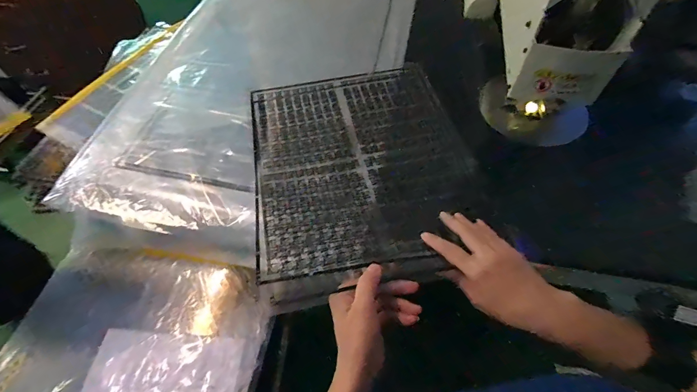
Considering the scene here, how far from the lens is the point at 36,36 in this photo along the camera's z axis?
136.4 centimetres

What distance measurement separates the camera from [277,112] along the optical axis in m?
0.595

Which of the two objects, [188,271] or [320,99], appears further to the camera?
[188,271]

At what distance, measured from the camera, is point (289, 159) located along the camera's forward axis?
53.2cm

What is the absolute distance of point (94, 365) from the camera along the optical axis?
682mm

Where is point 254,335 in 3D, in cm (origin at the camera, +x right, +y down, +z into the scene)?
(-19.6, 29.3, 70.3)

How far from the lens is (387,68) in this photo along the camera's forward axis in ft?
2.226

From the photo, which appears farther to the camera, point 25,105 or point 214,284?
point 25,105

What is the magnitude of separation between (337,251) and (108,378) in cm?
59.7

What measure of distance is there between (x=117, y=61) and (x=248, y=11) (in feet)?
1.934

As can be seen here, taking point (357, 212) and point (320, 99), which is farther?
point (320, 99)

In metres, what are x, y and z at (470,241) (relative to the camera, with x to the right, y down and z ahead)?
(0.143, 0.054, 0.394)

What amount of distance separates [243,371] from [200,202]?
38.4cm

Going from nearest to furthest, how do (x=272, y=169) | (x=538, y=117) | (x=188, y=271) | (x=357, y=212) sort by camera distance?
(x=357, y=212) < (x=272, y=169) < (x=538, y=117) < (x=188, y=271)

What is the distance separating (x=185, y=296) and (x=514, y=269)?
0.702 metres

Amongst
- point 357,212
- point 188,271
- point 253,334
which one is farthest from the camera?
point 188,271

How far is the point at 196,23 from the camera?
768 millimetres

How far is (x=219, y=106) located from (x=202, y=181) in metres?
0.170

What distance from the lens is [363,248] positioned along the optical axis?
16.10 inches

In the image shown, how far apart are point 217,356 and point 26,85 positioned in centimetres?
161.5

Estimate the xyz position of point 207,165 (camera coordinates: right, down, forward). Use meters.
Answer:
(-0.225, -0.049, 0.536)

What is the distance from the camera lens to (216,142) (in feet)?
1.849

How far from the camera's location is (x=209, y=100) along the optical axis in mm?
620
